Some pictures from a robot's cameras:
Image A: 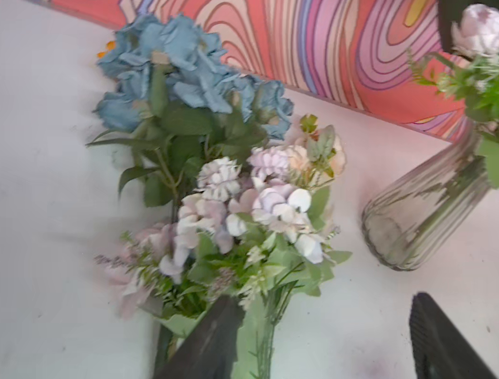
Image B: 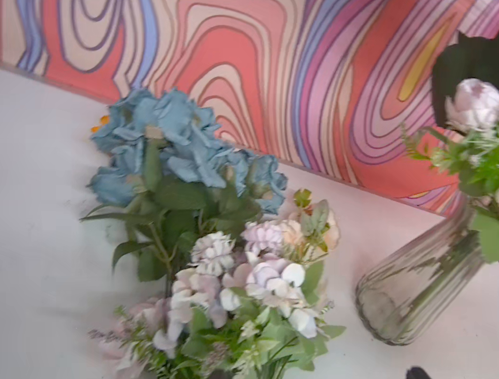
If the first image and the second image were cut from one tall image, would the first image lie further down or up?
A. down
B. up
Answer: A
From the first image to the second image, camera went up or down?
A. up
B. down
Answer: A
